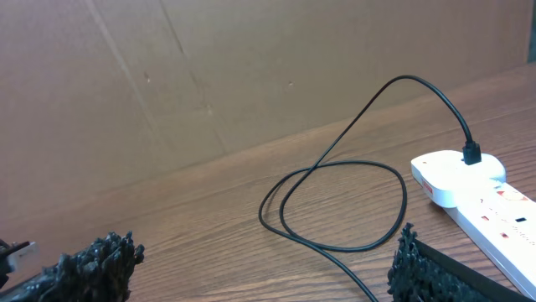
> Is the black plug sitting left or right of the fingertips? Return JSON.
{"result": "right"}
